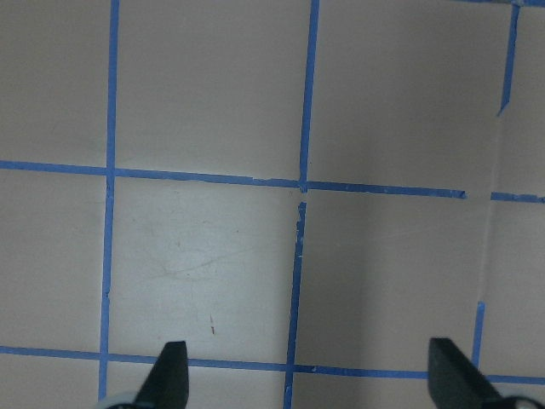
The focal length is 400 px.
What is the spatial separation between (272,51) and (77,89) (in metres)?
0.232

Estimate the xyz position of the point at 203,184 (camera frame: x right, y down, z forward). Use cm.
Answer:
(-9.2, -2.6, 48.3)

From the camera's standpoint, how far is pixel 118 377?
0.513 m

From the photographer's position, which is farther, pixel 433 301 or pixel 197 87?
pixel 433 301

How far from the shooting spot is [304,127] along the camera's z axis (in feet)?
1.563

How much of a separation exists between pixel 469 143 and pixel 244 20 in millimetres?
306

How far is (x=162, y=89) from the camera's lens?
466 millimetres

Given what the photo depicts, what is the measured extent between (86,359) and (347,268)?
35.2cm

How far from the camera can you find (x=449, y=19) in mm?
461

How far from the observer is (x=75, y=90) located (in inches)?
18.30

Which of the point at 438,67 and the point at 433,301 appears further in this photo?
the point at 433,301

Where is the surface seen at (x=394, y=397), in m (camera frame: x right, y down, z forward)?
(0.153, 0.255, 0.528)

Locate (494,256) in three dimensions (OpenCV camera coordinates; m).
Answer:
(0.276, 0.065, 0.510)

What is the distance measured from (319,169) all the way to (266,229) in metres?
0.099

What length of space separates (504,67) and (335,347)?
40.1cm

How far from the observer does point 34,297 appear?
0.497 meters

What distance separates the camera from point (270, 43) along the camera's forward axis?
1.512 ft

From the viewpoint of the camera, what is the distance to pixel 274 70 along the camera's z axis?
1.527ft

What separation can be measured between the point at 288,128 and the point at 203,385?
346 mm

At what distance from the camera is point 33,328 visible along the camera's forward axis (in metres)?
0.502
